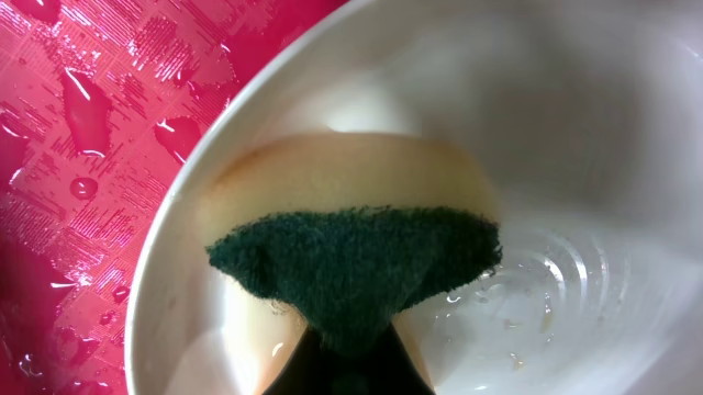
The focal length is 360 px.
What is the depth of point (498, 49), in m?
0.07
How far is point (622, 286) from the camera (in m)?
0.10
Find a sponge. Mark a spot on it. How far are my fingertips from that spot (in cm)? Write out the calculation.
Where the fingertips would meet: pixel (348, 324), depth ~ 9.5 cm
Sponge: pixel (347, 217), depth ~ 7.0 cm
Forward = object depth - fingertip depth = 7.0 - 9.5 = -2.5 cm
Right of the fingertips ~ 0.0 cm
Down from the fingertips ~ -3.0 cm
Straight-line distance = sqrt(forward**2 + right**2 + down**2) = sqrt((-2.5)**2 + 0.0**2 + (-3.0)**2) = 3.9 cm
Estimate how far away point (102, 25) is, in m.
0.07
